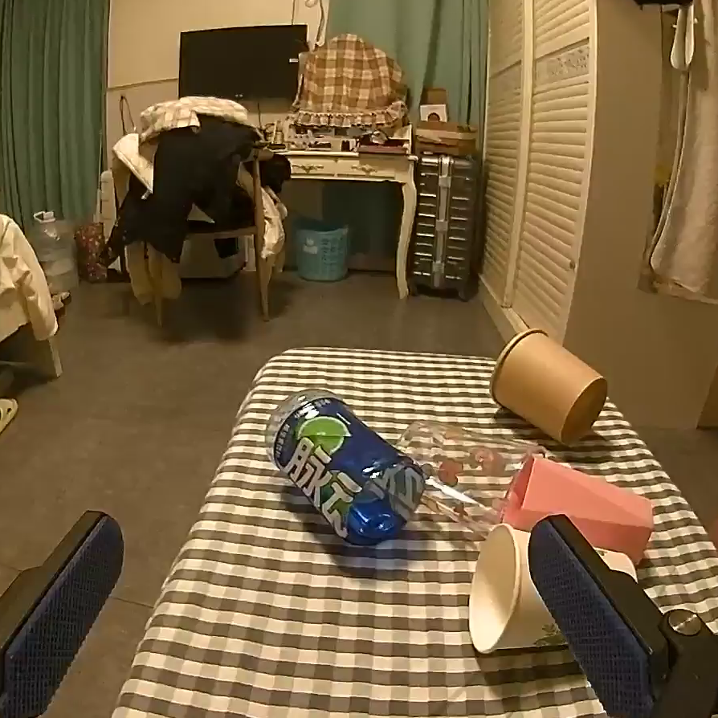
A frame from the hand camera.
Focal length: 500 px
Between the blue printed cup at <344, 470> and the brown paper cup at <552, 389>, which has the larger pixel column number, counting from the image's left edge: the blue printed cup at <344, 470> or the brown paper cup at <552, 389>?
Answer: the brown paper cup
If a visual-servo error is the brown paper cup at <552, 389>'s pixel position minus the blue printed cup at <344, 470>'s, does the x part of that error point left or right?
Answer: right
